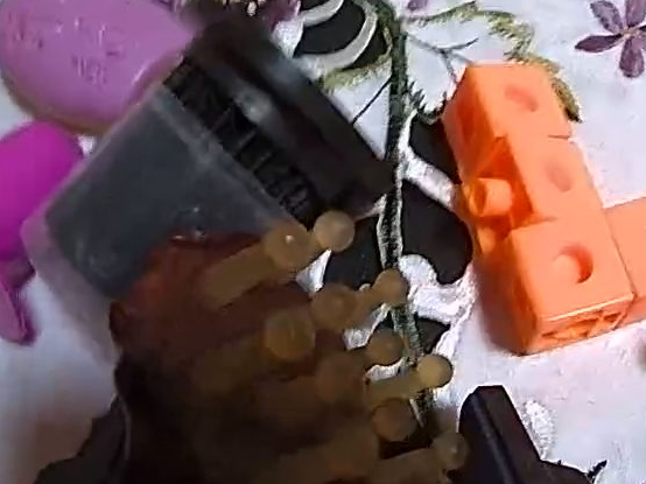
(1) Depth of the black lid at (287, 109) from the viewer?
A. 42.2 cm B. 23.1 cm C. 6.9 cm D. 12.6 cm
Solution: D. 12.6 cm
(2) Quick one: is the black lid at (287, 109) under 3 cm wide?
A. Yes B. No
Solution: A. Yes
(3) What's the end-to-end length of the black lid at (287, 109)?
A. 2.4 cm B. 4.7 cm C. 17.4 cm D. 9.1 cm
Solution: B. 4.7 cm
